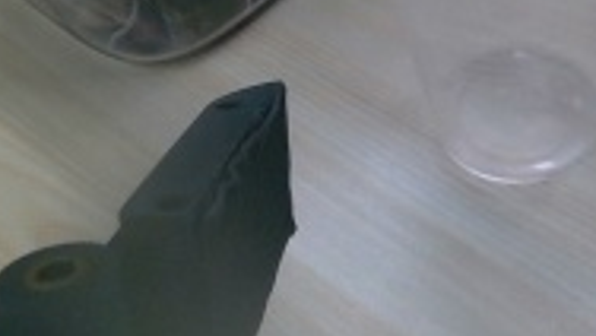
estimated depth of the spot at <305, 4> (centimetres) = 24.4
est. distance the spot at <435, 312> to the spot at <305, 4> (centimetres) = 12.0
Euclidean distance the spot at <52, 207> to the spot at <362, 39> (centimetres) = 10.8
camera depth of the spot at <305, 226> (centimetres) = 20.1
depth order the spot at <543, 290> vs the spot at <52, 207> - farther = spot at <52, 207>
